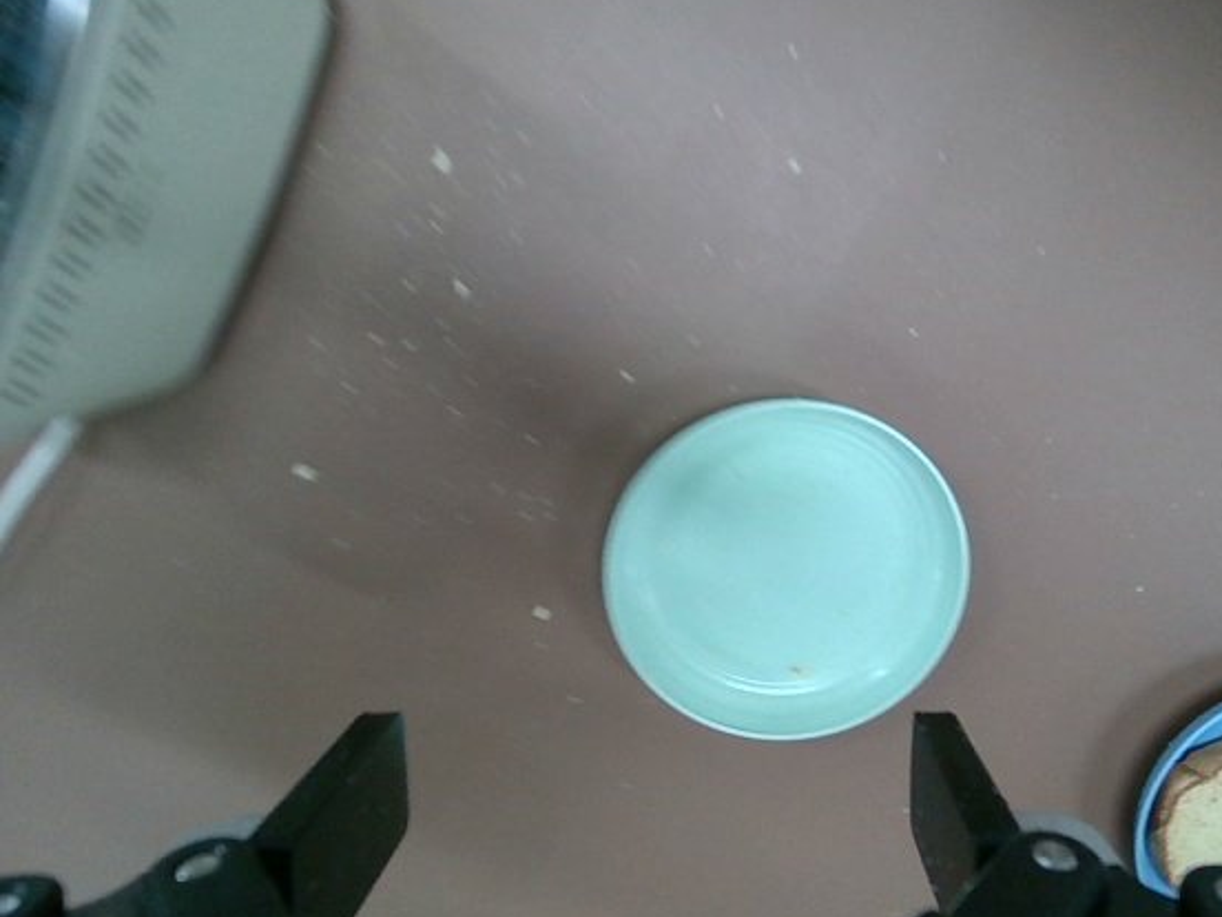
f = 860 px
**Wider than 0.1 m? I mean the plate @ x=789, y=545.**
yes

